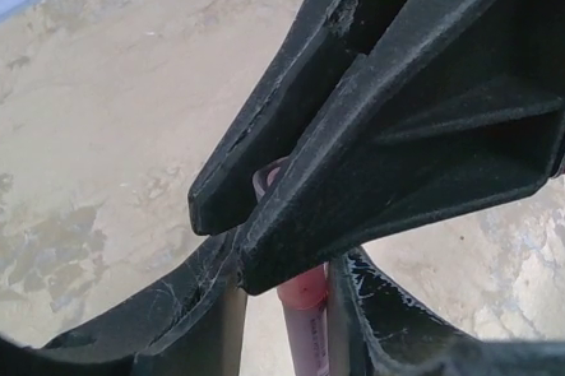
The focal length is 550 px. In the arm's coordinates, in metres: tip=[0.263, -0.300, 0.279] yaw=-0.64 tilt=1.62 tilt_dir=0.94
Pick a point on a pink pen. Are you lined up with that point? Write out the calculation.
Pink pen: at (301, 293)
Spot straight below the gripper: (287, 232)
Offset right in the picture ≈ 0.003 m
Offset up in the picture ≈ -0.023 m
Picture right, in the arm's axes = (cos(yaw), sin(yaw)) = (cos(-0.64), sin(-0.64)) = (0.802, -0.597)
Picture up, in the arm's axes = (-sin(yaw), cos(yaw)) = (0.597, 0.802)
Move = offset right × picture right + offset up × picture up = 0.003 × (0.802, -0.597) + (-0.023) × (0.597, 0.802) = (-0.011, -0.020) m
Target = tip + move = (0.263, -0.300) + (-0.011, -0.020) = (0.252, -0.320) m
Distance to move = √((-0.011)² + (-0.020)²) = 0.023 m
Lined up (within 0.02 m)? 0.023 ≥ 0.02, so no
